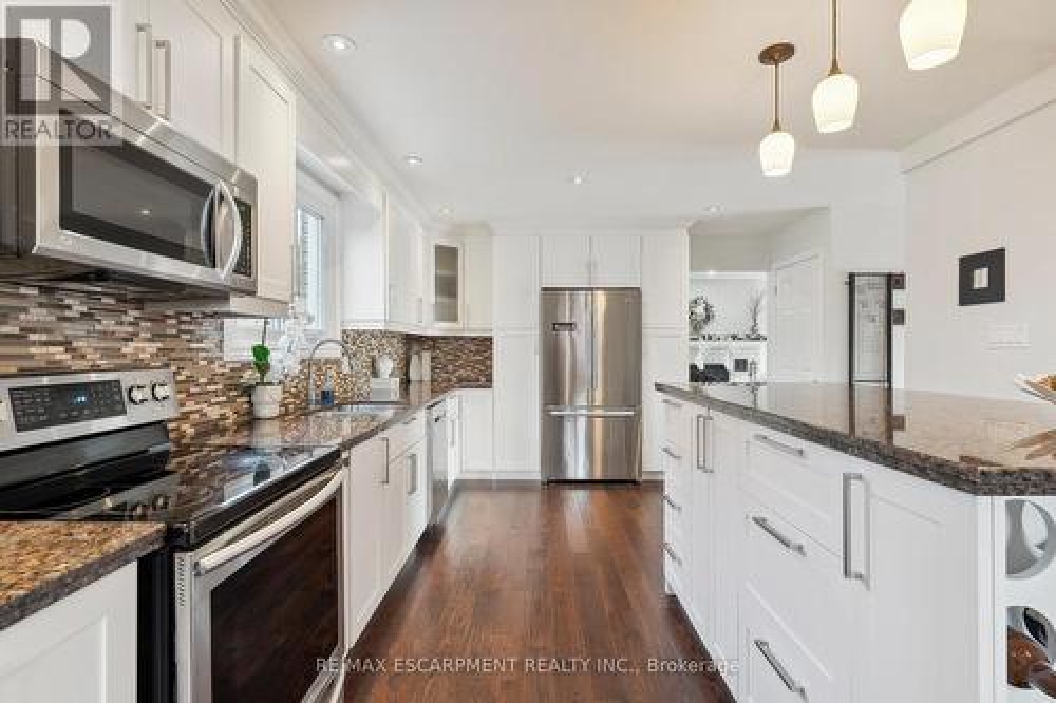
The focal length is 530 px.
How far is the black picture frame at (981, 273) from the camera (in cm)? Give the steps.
Edges: (982, 251), (982, 305)
True size ≈ 28.5 cm
Size in the image = 305 - 251 = 54 px
Depth = focal length × true size / size in the image = 530 × 28.5 / 54 = 279.7 cm
